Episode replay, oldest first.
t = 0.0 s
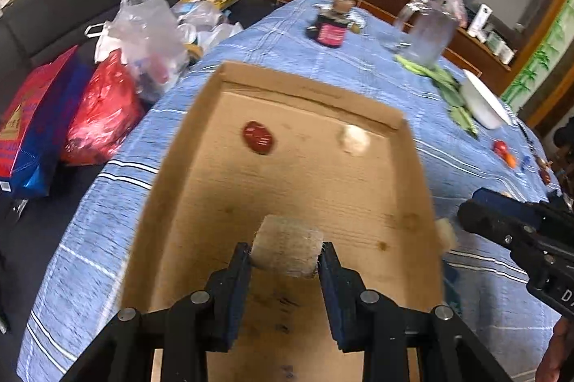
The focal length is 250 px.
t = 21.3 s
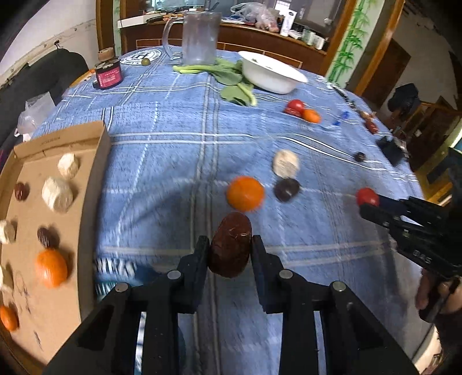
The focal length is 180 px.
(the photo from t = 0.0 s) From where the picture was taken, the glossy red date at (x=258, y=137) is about 0.199 m away.
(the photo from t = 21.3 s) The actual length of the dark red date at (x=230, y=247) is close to 0.045 m.
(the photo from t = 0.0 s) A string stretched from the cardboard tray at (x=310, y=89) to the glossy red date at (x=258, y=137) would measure 0.081 m.
